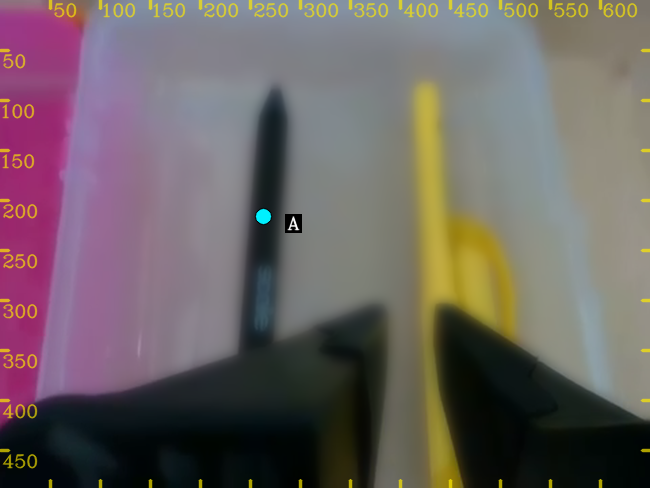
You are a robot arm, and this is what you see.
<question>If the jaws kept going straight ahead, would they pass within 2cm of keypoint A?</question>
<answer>Nope</answer>
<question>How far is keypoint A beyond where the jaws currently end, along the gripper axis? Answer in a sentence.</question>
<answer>It's 4.4cm.</answer>
